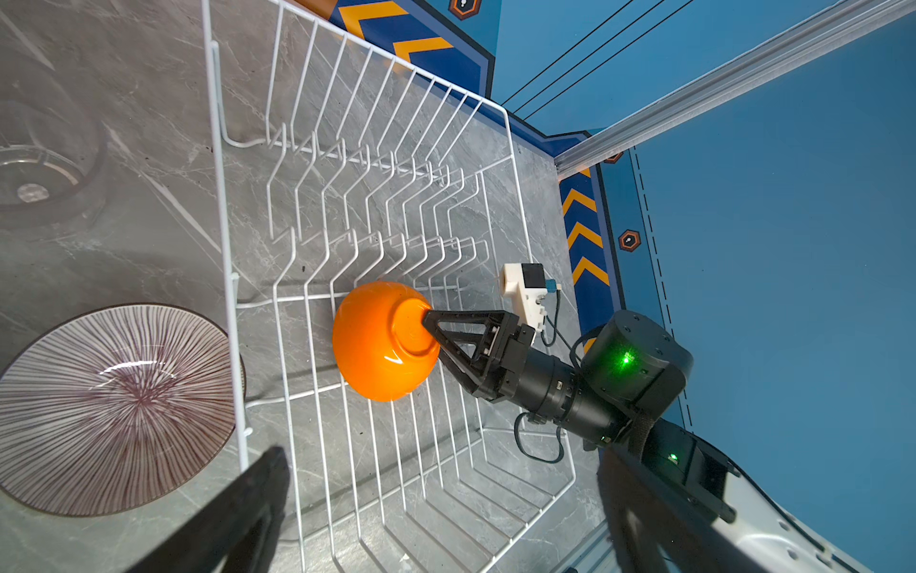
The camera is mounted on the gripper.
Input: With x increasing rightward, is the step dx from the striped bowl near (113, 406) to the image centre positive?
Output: Yes.
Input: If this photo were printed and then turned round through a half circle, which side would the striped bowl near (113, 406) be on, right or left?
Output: Right.
